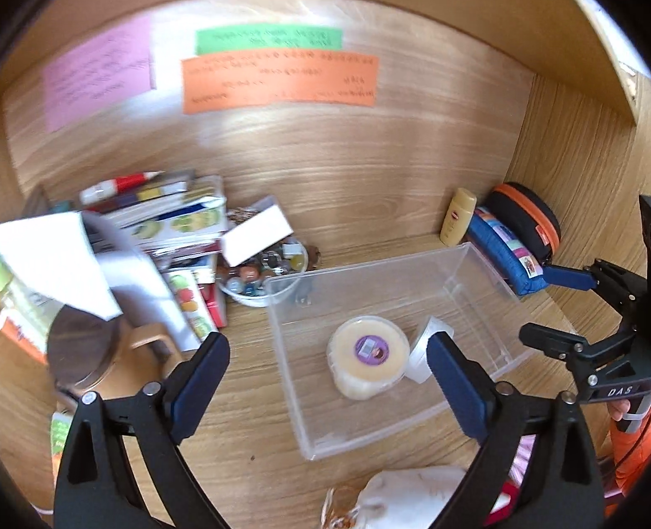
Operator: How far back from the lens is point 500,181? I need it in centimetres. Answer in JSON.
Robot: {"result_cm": 39.9}
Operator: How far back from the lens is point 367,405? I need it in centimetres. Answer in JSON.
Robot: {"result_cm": 22.2}
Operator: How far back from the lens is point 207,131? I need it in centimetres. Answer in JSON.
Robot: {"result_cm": 22.1}
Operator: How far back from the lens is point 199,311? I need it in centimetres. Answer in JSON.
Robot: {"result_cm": 22.7}
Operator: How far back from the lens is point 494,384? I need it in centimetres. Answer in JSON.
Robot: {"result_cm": 6.5}
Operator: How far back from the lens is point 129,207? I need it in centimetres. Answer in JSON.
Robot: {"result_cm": 18.5}
